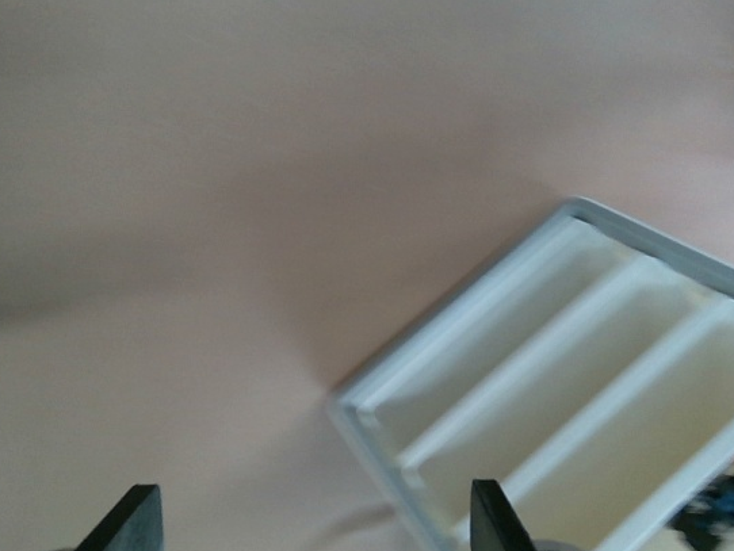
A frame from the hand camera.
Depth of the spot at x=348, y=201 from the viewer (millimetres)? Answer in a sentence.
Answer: The camera is 354 millimetres from the spot at x=348, y=201.
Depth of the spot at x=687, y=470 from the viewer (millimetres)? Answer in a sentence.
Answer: The camera is 318 millimetres from the spot at x=687, y=470.
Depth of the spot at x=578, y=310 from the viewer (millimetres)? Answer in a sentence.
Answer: The camera is 403 millimetres from the spot at x=578, y=310.
